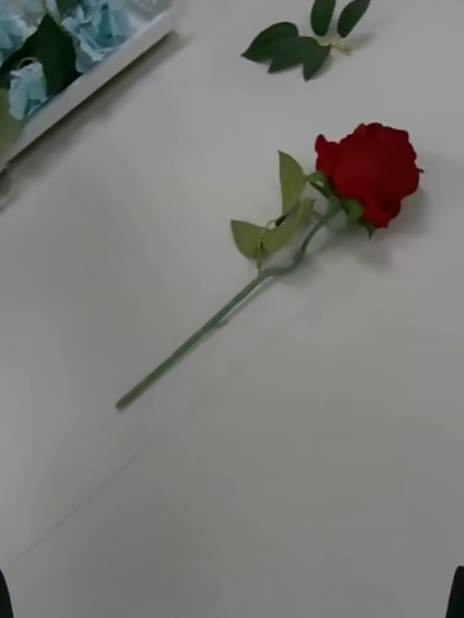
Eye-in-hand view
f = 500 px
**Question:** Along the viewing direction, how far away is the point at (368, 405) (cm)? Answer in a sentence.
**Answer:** The camera is 34.3 centimeters from the point at (368, 405).

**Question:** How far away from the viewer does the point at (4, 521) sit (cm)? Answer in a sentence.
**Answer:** It's about 40.7 centimeters away.

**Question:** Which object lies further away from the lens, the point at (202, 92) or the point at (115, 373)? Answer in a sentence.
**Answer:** It's the point at (202, 92).

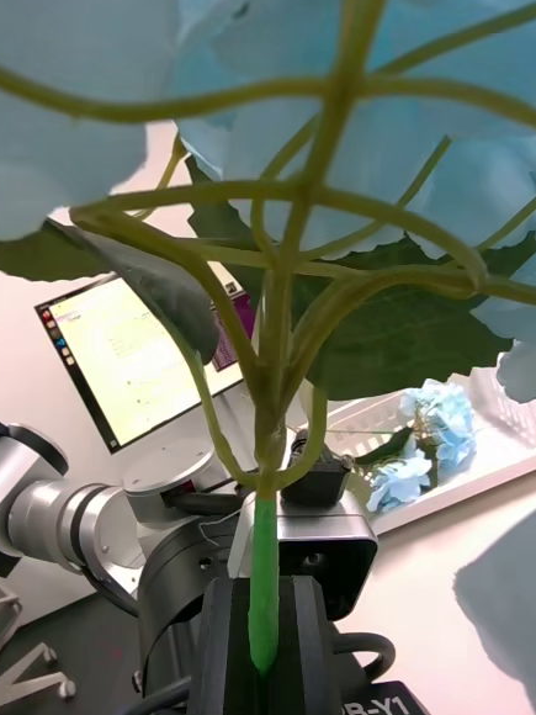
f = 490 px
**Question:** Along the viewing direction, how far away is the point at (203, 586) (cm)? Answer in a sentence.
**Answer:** The camera is 21.9 centimeters from the point at (203, 586).

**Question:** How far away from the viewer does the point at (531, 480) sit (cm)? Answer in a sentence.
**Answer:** It's about 61.5 centimeters away.

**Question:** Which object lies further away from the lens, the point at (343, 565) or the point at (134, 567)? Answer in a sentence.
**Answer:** It's the point at (134, 567).

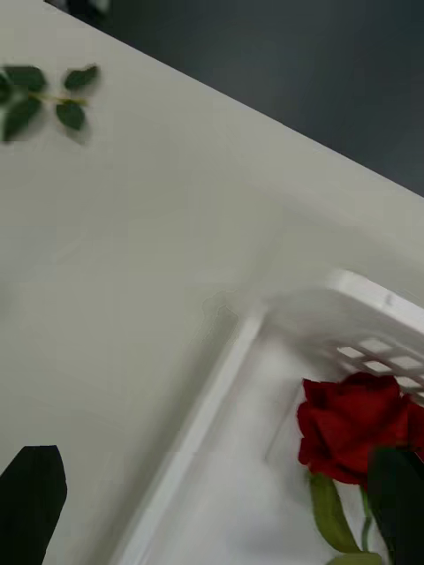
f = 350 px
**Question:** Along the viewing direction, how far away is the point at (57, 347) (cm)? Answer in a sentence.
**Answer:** The camera is 30.8 centimeters from the point at (57, 347).

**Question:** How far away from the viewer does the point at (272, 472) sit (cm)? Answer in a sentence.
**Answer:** It's about 27.9 centimeters away.

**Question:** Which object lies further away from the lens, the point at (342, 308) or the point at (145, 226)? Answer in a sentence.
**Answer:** It's the point at (145, 226).

